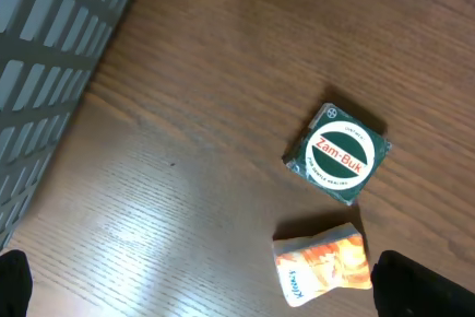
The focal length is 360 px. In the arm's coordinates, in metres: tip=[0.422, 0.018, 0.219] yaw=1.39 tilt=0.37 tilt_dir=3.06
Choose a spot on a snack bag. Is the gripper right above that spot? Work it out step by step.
Snack bag: at (320, 260)
Spot straight below the gripper: (206, 162)
Error right in the image ≈ 0.094 m
Error up in the image ≈ -0.075 m
Image right, in the arm's axes = (cos(yaw), sin(yaw)) = (cos(1.39), sin(1.39)) = (0.180, 0.984)
Image up, in the arm's axes = (-sin(yaw), cos(yaw)) = (-0.984, 0.180)
Move = error right × image right + error up × image up = 0.094 × (0.180, 0.984) + (-0.075) × (-0.984, 0.180) = (0.091, 0.079) m
Goal = tip + move = (0.422, 0.018) + (0.091, 0.079) = (0.513, 0.097) m
Distance to move = √(0.091² + 0.079²) = 0.121 m
Lined up (within 0.02 m)? 0.121 ≥ 0.02, so no
